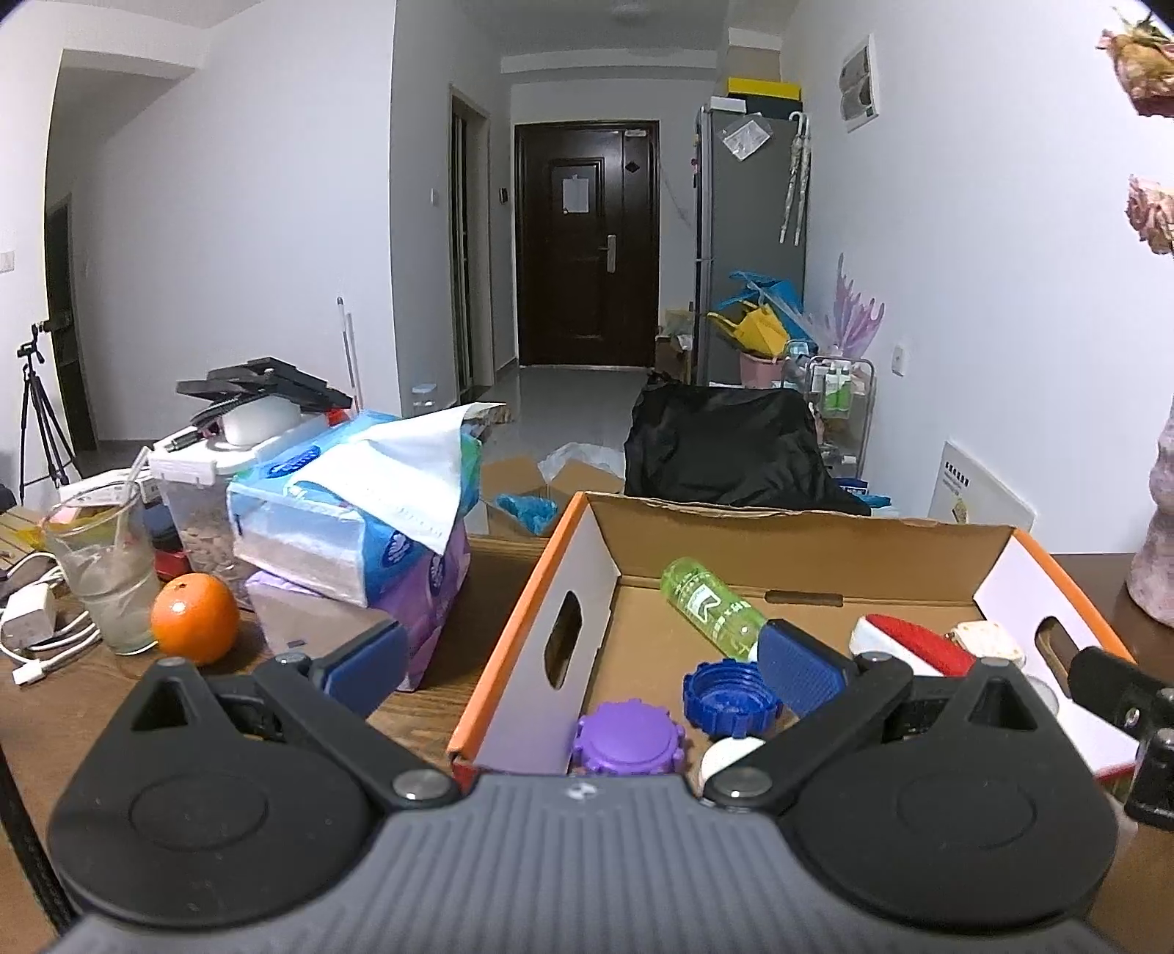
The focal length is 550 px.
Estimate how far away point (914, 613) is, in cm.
33.2
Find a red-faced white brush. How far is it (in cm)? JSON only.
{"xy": [910, 642], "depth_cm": 24.3}
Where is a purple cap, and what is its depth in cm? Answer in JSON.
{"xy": [627, 737], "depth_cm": 23.1}
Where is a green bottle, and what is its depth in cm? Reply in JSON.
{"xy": [708, 605], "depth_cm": 31.2}
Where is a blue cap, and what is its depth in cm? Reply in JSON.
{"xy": [723, 697], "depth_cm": 25.7}
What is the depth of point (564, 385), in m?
3.916
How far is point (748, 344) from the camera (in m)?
2.336
